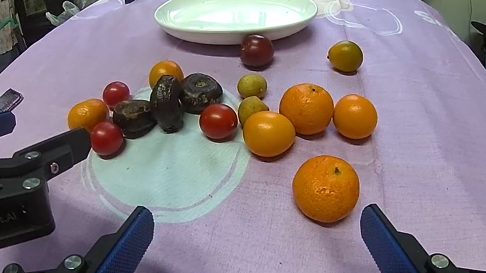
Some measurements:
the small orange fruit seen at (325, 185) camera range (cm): 14.6
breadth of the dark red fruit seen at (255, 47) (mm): 37
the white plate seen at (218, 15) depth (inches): 15.8
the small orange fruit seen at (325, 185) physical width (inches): 1.7
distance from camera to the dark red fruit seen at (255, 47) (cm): 27.3
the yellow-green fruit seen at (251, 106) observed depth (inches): 8.3
